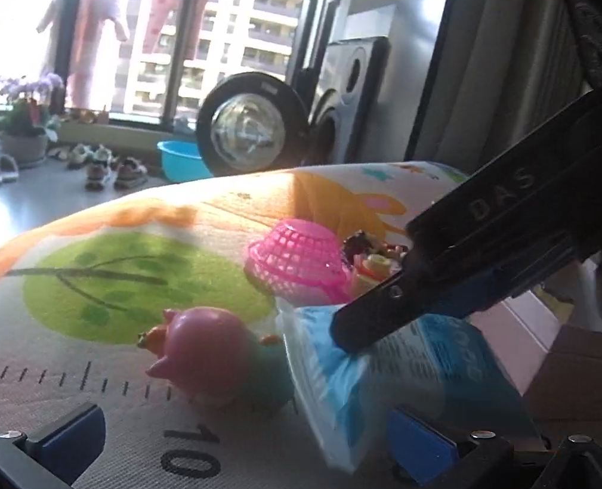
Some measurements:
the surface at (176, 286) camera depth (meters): 0.25
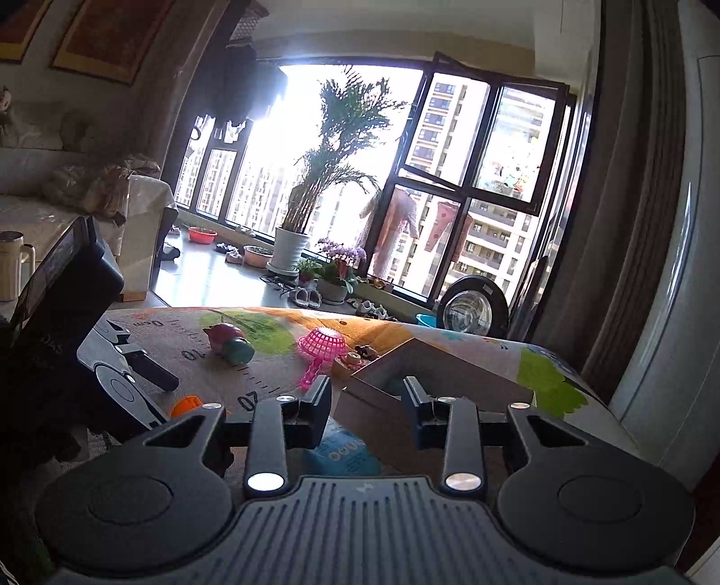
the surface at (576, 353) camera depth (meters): 0.79
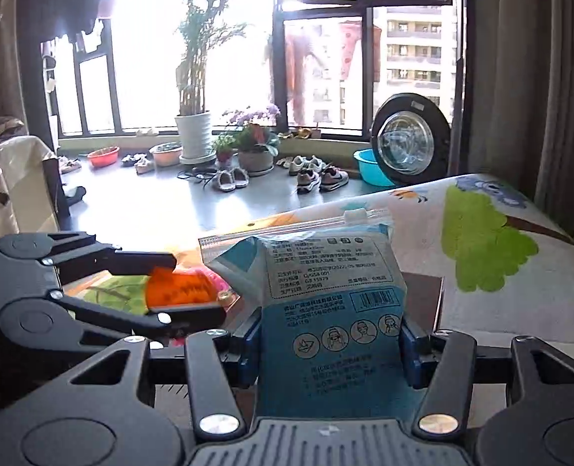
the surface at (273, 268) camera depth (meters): 0.12
